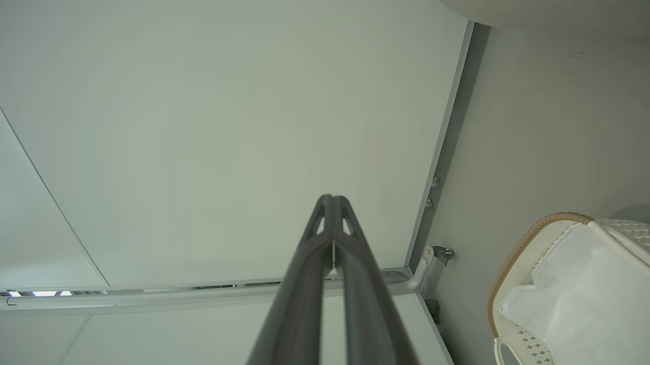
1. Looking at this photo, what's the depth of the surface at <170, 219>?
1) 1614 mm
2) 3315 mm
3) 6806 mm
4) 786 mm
4)
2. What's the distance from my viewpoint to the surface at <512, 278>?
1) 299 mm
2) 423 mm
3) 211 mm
2)
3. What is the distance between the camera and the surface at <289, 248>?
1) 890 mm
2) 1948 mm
1)
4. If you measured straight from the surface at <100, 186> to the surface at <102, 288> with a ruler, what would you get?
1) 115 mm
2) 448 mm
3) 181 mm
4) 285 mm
2)
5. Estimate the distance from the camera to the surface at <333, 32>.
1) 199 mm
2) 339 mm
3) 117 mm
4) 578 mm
4)
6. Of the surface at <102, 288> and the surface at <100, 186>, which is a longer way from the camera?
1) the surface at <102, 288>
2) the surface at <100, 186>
1)
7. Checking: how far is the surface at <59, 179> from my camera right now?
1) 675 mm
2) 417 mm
1)
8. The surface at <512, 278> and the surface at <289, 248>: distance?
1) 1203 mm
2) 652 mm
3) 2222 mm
2)
